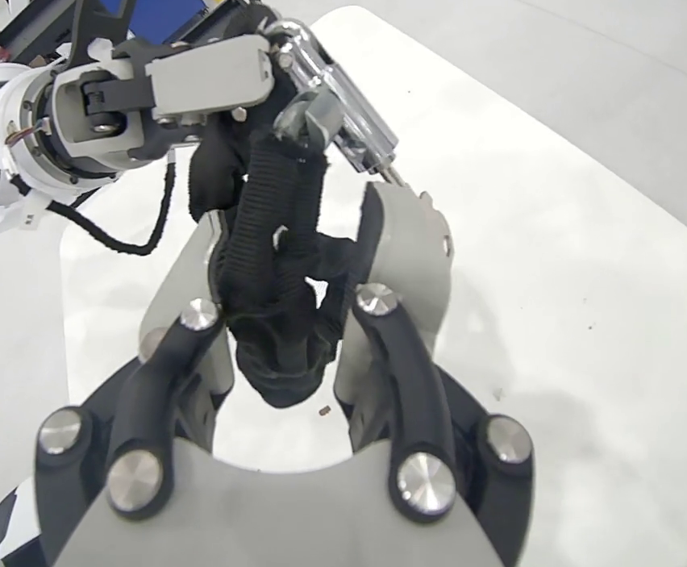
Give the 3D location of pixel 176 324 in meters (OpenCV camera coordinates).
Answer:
(-0.037, 0.009, 0.082)

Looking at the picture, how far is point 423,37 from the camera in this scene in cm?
130.2

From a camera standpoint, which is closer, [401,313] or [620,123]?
[401,313]

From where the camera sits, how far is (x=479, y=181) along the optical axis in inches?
14.18

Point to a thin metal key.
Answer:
[393, 173]

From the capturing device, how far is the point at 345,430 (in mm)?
336

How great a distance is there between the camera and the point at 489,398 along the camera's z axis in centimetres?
30.8

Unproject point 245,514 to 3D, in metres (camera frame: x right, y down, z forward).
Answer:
(-0.014, 0.033, 0.059)

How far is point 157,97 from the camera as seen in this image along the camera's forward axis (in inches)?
4.76

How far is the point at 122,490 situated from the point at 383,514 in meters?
0.038

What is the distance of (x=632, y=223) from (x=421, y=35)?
4.349 ft

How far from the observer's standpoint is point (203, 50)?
0.360ft

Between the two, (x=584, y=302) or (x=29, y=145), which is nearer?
(x=29, y=145)

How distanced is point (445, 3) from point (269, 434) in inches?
62.65

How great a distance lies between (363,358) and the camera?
89 millimetres

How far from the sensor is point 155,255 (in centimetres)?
47.7

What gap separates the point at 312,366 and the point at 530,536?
230 mm

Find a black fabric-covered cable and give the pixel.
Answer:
(277, 259)

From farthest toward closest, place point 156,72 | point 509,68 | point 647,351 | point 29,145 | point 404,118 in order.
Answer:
point 509,68 → point 404,118 → point 647,351 → point 29,145 → point 156,72
